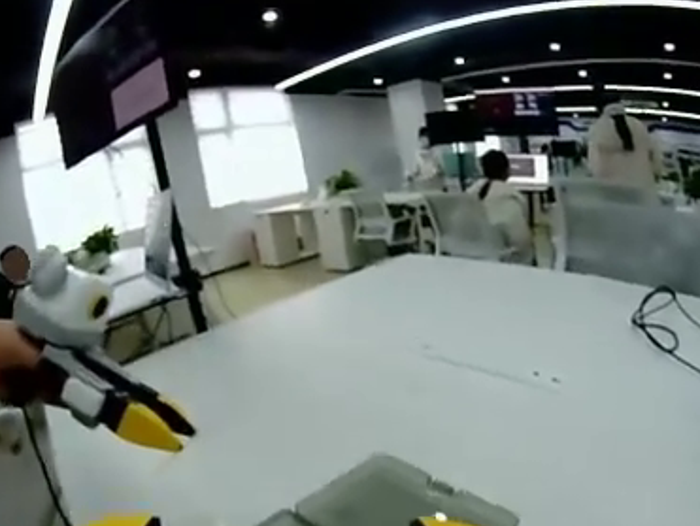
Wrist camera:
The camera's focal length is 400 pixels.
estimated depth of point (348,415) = 0.50 m.
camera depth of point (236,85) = 5.36 m.
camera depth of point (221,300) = 3.85 m.
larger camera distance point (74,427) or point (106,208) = Point (106,208).
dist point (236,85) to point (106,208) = 2.60 m.
